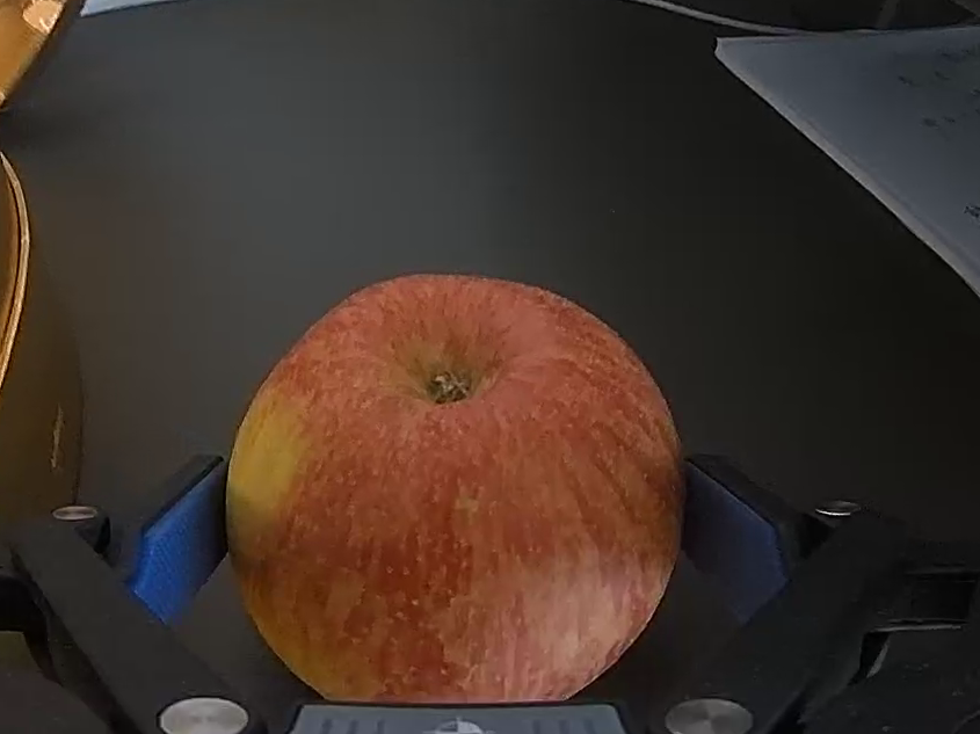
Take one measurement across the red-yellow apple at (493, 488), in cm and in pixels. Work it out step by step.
Real size ≈ 6.3 cm
Endpoints: (227, 488), (683, 488)
Size in pixels = 683 − 227 = 456 px
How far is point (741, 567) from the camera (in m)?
0.10
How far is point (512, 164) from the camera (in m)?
0.30
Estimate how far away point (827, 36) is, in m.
0.38
